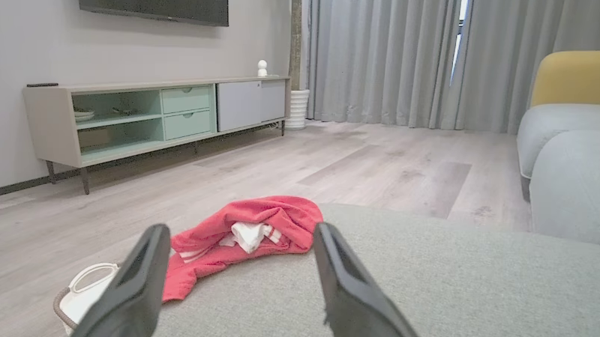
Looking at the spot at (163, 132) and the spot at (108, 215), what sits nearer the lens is the spot at (108, 215).
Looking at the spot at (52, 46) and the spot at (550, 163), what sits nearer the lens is the spot at (550, 163).
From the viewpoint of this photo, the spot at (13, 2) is five feet away.
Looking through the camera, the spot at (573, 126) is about five feet away.
